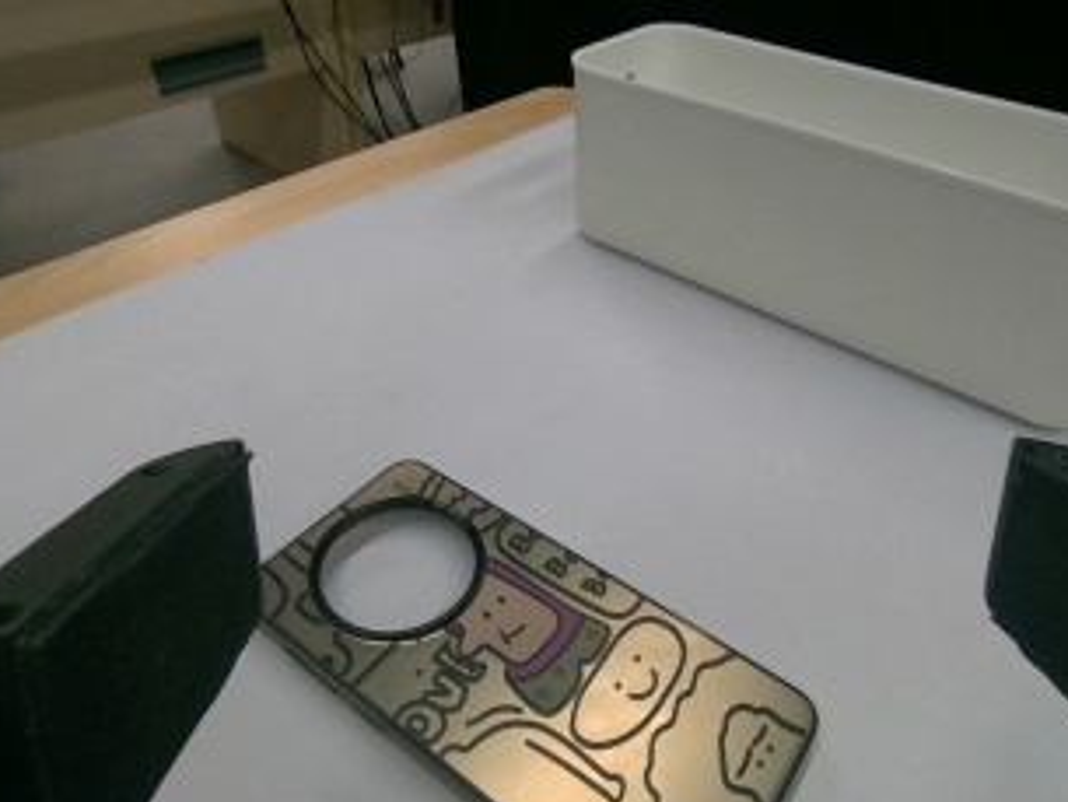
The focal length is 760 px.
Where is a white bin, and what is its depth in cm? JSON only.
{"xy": [982, 236], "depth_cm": 28.3}
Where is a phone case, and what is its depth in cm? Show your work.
Location: (583, 709)
Opposite edges: (463, 786), (596, 568)
Apparent size = √((596 - 463)² + (786 - 568)²) = 255 px
True size ≈ 7.6 cm
Depth = focal length · true size / apparent size = 760 · 7.6 / 255 = 22.7 cm
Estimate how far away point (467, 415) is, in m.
0.314
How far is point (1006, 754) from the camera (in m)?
0.211
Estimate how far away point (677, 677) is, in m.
0.215
